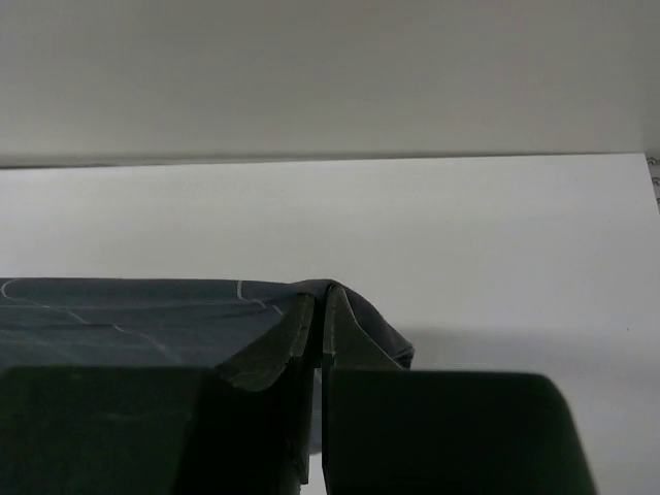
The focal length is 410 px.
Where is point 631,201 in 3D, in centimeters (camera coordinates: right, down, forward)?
(36.9, -5.4, 50.5)

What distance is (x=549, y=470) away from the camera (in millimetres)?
29

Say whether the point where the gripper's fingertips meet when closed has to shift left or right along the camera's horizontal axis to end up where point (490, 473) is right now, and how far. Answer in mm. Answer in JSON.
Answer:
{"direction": "right", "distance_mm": 17}

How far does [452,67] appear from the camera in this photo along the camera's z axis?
0.393 metres

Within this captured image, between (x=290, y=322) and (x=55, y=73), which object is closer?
(x=290, y=322)

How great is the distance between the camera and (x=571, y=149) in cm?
53.0

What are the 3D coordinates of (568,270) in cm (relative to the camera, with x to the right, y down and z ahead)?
(27.7, 3.2, 48.4)

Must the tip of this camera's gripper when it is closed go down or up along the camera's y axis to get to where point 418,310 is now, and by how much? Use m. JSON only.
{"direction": "down", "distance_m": 0.061}

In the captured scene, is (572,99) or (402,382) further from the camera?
(572,99)

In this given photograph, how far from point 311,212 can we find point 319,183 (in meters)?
0.046

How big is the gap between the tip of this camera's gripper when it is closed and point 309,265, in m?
0.371

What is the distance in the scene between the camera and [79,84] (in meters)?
0.439

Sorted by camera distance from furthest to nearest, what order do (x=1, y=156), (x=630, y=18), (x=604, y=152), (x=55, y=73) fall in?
(x=1, y=156), (x=604, y=152), (x=55, y=73), (x=630, y=18)

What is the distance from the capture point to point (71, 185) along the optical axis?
23.80 inches

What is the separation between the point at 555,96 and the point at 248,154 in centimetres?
39.3

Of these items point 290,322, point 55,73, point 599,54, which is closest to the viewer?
point 290,322

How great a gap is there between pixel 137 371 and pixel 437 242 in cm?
50.0

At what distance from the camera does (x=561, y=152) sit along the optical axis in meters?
0.536

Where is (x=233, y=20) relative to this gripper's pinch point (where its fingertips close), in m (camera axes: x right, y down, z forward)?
(-0.086, -0.213, 0.198)

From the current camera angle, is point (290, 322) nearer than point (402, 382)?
No

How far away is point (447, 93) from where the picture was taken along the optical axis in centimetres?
43.1

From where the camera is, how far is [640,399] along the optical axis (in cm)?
43.0

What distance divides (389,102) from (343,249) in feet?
0.610

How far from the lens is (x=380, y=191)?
21.44 inches

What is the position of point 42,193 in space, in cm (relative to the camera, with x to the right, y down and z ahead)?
(-44.9, -7.7, 60.6)

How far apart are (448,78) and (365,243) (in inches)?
8.50

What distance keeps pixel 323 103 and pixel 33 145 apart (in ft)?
1.451
